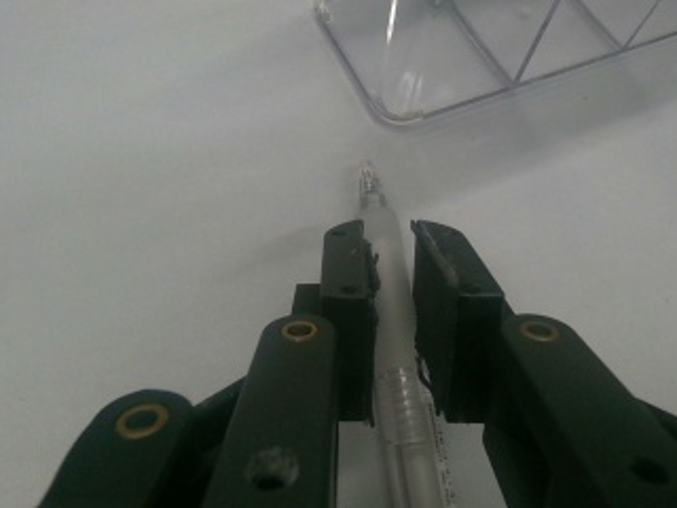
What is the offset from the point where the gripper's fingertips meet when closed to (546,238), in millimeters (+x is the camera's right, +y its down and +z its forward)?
(43, -6, 7)

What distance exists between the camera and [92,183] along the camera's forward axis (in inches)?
4.87

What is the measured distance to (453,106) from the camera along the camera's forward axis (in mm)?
136

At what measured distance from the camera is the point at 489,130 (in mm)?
134

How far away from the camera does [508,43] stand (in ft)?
0.482

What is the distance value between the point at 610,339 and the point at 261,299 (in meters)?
0.084

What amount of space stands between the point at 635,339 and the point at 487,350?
5.4 cm

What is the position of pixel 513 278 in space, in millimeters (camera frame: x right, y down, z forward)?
(44, 6, 114)

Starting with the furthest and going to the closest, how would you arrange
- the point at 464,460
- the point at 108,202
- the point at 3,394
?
the point at 108,202, the point at 3,394, the point at 464,460

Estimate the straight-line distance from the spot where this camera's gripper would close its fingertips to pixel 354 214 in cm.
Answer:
1.4

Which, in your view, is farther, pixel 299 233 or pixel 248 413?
pixel 299 233

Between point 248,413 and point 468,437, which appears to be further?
point 468,437

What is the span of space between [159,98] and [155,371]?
0.265ft

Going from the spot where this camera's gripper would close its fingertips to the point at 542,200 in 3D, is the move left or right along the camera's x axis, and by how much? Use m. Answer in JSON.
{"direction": "right", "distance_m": 0.044}

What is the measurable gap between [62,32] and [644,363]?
0.191 m

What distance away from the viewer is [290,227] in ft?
0.390

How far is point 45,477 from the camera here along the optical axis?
94mm

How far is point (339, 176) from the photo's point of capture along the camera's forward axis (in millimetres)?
126

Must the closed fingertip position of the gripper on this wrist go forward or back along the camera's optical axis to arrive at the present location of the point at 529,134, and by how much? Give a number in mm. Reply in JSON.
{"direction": "forward", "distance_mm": 22}

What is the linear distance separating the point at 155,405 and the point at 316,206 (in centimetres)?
7.1

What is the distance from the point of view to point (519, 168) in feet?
0.420

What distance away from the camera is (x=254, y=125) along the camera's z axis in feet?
0.435

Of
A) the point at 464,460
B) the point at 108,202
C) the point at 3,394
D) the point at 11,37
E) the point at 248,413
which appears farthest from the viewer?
the point at 11,37

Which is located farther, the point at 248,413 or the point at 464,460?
the point at 464,460

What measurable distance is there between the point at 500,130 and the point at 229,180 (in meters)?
0.079

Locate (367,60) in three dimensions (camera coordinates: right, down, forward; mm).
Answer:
(9, -60, 142)

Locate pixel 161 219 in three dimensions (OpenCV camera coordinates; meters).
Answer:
(-0.046, -0.009, 0.119)
